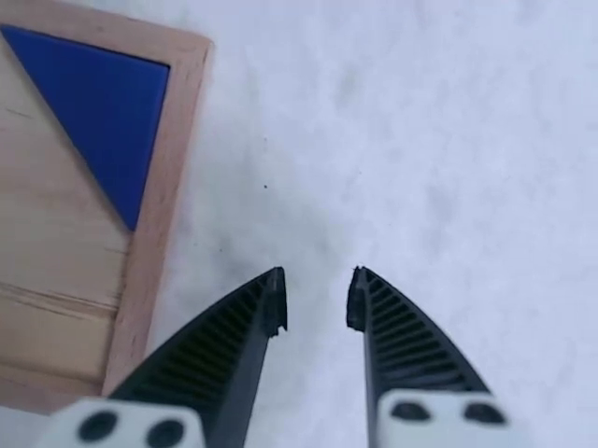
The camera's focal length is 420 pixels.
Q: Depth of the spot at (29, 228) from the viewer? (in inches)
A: Around 5.2 in.
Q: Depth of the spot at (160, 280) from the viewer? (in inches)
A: Around 5.2 in.
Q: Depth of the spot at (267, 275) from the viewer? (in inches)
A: Around 4.8 in.
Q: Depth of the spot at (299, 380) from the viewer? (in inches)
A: Around 5.5 in.
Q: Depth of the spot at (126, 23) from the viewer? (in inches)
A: Around 4.6 in.
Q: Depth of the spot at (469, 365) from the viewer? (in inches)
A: Around 3.4 in.
